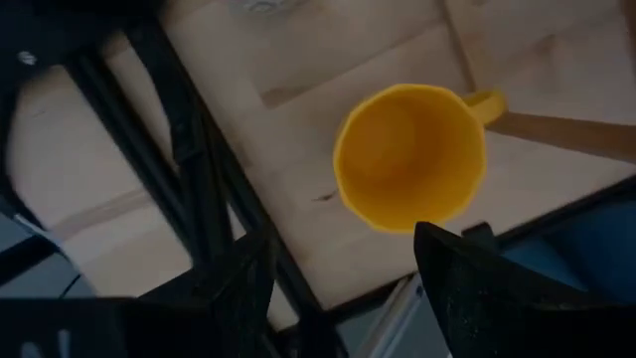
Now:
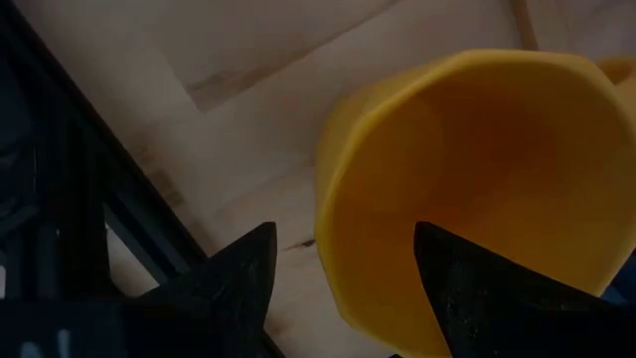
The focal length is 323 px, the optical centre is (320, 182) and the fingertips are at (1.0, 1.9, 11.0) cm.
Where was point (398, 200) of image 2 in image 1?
[388, 171]
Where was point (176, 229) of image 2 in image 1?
[247, 183]
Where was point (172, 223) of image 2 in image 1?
[245, 177]
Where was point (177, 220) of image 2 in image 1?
[248, 176]
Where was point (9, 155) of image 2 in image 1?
[179, 124]
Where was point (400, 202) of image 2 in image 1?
[389, 173]
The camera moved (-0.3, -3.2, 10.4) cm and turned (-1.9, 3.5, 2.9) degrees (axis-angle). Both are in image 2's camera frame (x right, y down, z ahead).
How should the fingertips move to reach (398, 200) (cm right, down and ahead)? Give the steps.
Match in image 1: (388, 171)
Lens distortion: small
Corrected for the turn = (388, 171) rotated by (1.9, -3.5, -2.9) degrees = (367, 158)
Shift in y = 158 − 200 = -42 px
Pixels from centre = 158 − 182 = -24 px
Depth = (focal length × move down − pixels from centre × move ahead) / shift = (323 × (-3.2) − (-24) × 10.4) / (-42) = (-1033.6 − (-249.6)) / (-42) = -784 / (-42) = 18.7 cm
Right of the camera = (x − centre x) × depth / focal length = (398 − 320) × 18.7 / 323 = 4.5 cm
Down from the camera = (y − centre y) × depth / focal length = (200 − 182) × 18.7 / 323 = 1.0 cm
From the fingertips = (right, down, depth) − fingertips = (4.5, 1.0, 18.7) − (1.0, 1.9, 11.0) = (3.5, -0.9, 7.7) cm
Between the fingers? no
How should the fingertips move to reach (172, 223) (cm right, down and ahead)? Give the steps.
Match in image 1: (245, 177)
Lens distortion: small
Corrected for the turn = (245, 177) rotated by (1.9, -3.5, -2.9) degrees = (223, 170)
Shift in y = 170 − 223 = -53 px
Pixels from centre = 170 − 182 = -12 px
Depth = (focal length × move down − pixels from centre × move ahead) / shift = (323 × (-3.2) − (-12) × 10.4) / (-53) = (-1033.6 − (-124.8)) / (-53) = -908.8 / (-53) = 17.1 cm
Right of the camera = (x − centre x) × depth / focal length = (172 − 320) × 17.1 / 323 = -7.8 cm
Down from the camera = (y − centre y) × depth / focal length = (223 − 182) × 17.1 / 323 = 2.2 cm
From the fingertips = (right, down, depth) − fingertips = (-7.8, 2.2, 17.1) − (1.0, 1.9, 11.0) = (-8.8, 0.3, 6.1) cm
Between the fingers? no
